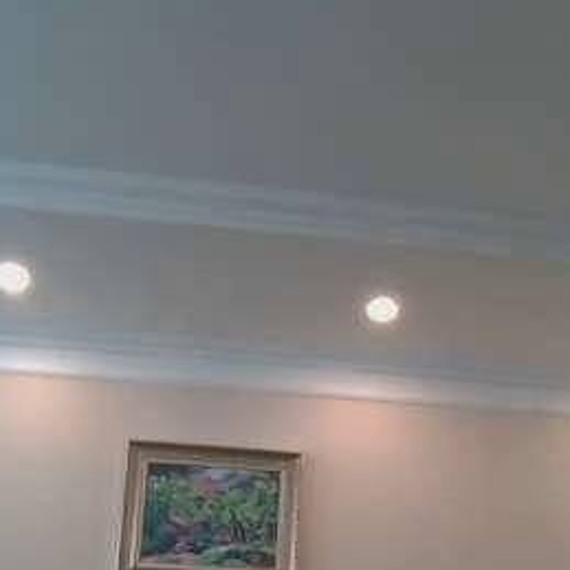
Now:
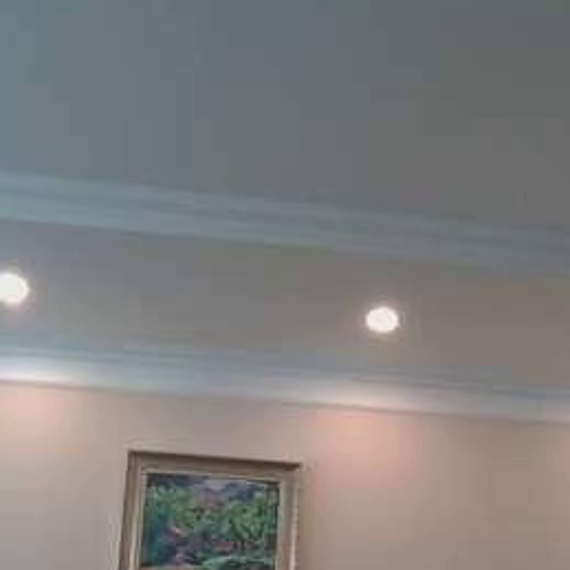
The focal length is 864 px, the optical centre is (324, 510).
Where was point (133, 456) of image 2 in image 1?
[134, 446]
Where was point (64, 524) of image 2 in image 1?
[65, 513]
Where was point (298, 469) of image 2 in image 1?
[298, 459]
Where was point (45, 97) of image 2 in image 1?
[46, 84]
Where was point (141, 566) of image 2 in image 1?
[142, 556]
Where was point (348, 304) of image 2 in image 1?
[348, 294]
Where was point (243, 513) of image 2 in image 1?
[243, 503]
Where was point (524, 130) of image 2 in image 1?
[524, 117]
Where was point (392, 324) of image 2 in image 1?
[392, 314]
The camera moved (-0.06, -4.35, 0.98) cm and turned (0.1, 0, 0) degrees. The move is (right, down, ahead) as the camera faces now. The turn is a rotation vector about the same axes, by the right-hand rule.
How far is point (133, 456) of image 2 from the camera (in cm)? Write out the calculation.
Match in image 1: (134, 446)
Lens distortion: small
Corrected for the turn = (134, 446) rotated by (-0.1, 0, 0) degrees = (134, 448)
Disparity in y = 448 − 456 = -8 px, too small to triangulate
Depth by eye ≈ 383.5 cm
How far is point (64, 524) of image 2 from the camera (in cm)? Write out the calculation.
Match in image 1: (65, 513)
Lens distortion: small
Corrected for the turn = (65, 513) rotated by (-0.1, 0, 0) degrees = (65, 515)
Disparity in y = 515 − 524 = -9 px, too small to triangulate
Depth by eye ≈ 373.3 cm
